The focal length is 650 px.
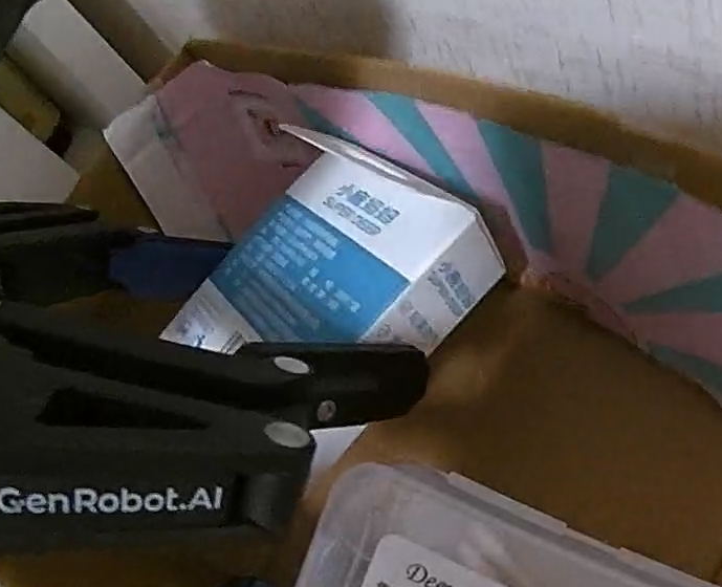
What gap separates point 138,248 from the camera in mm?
183

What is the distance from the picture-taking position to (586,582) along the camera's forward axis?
87 millimetres

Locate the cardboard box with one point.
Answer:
[633,425]

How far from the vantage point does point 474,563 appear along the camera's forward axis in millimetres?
94

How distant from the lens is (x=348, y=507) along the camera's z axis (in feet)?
0.344

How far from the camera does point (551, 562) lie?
0.293 feet
